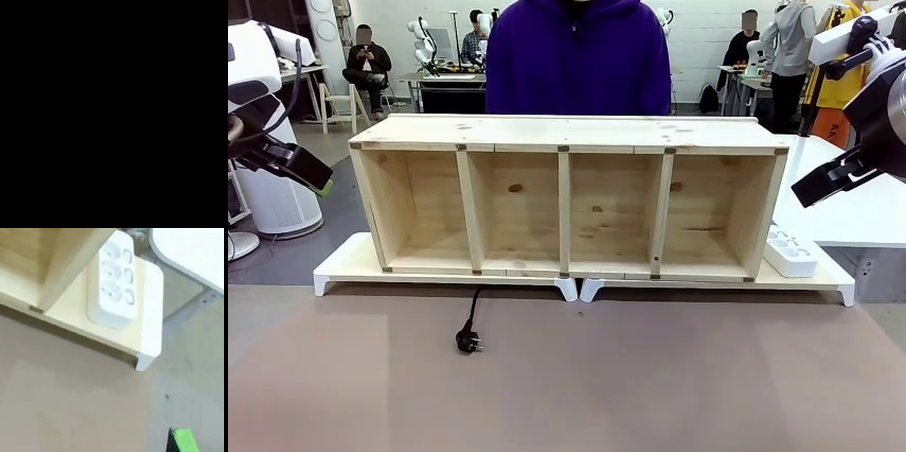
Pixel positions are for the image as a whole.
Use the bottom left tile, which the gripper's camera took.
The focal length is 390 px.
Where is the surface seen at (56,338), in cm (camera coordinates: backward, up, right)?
(-61.3, 0.3, -8.9)

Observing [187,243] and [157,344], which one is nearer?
[157,344]

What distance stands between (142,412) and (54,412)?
0.16 m

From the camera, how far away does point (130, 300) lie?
0.60 meters

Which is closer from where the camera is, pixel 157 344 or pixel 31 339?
pixel 31 339

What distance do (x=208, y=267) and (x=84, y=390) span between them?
51.8 cm

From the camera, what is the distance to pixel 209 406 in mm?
2024

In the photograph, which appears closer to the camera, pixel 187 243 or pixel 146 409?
pixel 146 409

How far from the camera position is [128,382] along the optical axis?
653 mm

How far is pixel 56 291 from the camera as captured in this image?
50.7 centimetres

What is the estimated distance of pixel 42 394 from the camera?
56.1cm

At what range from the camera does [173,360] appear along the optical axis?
2015 mm

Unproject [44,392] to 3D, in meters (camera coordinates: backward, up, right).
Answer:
(-0.565, -0.079, -0.100)

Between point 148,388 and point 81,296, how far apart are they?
0.20 metres

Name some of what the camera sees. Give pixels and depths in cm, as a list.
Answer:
- power strip (119, 277): 61.3 cm

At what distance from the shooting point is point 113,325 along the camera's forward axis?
1.980 feet

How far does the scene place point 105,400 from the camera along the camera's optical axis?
615 mm

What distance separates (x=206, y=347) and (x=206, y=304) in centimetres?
110.9
